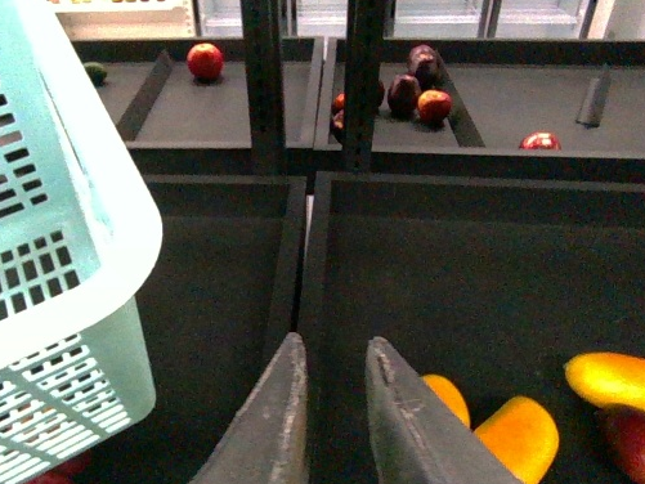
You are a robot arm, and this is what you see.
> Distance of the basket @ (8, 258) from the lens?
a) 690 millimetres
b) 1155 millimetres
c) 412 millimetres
c
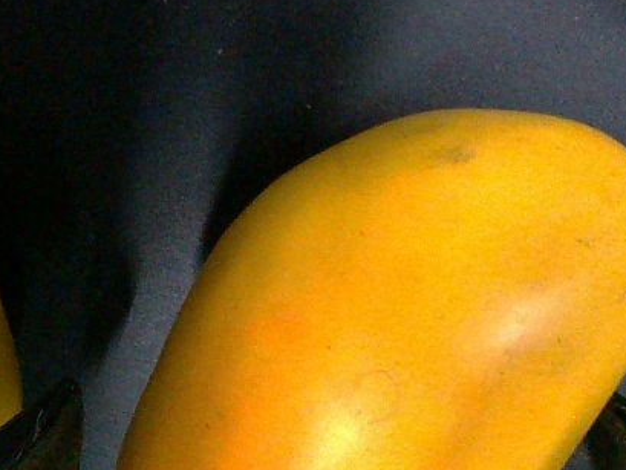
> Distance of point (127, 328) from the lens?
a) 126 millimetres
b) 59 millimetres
a
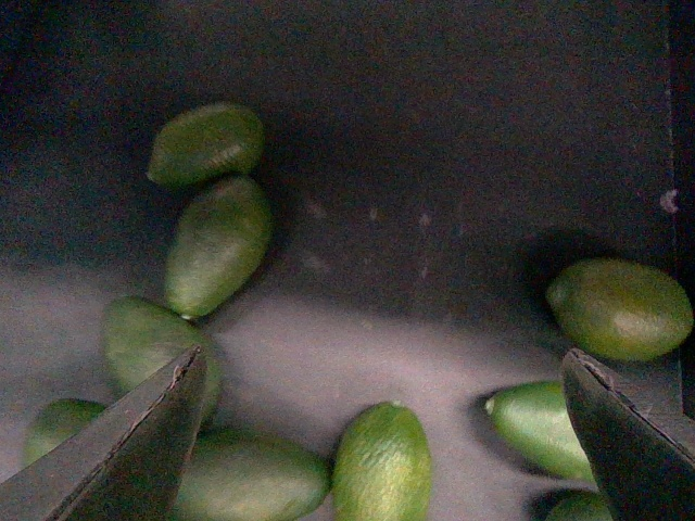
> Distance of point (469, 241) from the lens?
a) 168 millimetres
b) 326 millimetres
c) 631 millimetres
b
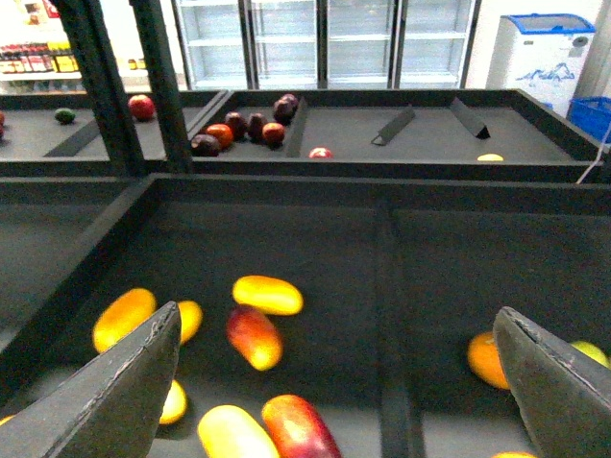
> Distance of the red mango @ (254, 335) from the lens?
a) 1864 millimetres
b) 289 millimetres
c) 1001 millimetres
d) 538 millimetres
d
